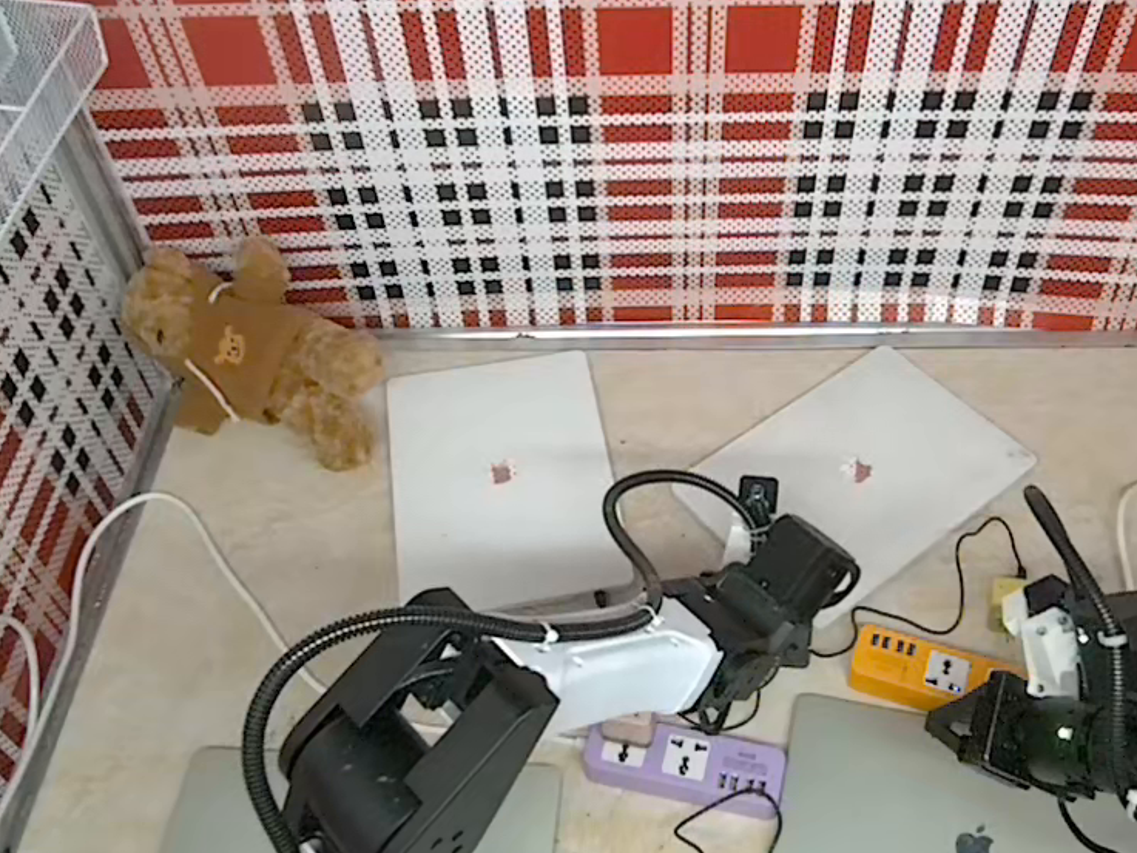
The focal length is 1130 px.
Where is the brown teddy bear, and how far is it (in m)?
(236, 343), 1.117 m
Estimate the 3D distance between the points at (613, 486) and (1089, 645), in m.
0.343
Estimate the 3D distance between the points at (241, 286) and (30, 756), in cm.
46.8
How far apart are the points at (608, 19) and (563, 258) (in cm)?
29.4
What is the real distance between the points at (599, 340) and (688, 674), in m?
0.697
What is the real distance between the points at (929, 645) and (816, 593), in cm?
24.1
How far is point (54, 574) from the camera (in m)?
1.046
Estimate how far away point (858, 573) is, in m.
0.801
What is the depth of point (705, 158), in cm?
111.9
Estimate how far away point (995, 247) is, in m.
1.224
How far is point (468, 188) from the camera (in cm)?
114.2
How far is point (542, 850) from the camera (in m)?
0.884
